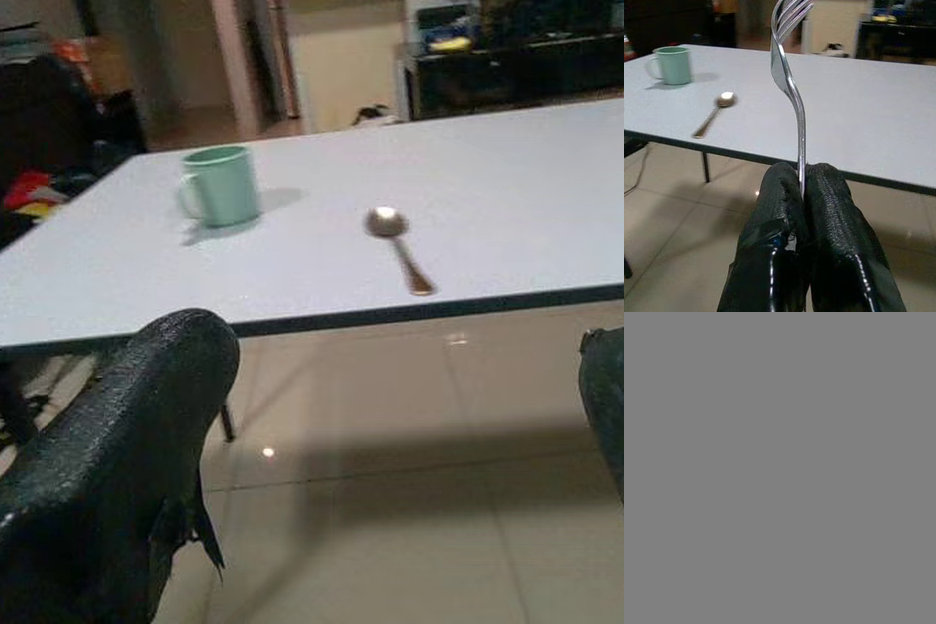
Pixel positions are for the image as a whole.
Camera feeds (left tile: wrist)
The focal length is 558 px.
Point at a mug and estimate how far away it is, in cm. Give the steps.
Location: (220, 186)
Endpoints: (180, 193), (254, 182)
Size in pixels = √((254 - 180)² + (193 - 182)²) = 75 px
Physical size ≈ 8.1 cm
Depth = focal length × physical size / size in pixels = 558 × 8.1 / 75 = 60.3 cm
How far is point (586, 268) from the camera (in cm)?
45.0
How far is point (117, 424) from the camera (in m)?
0.065
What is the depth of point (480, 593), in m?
0.873
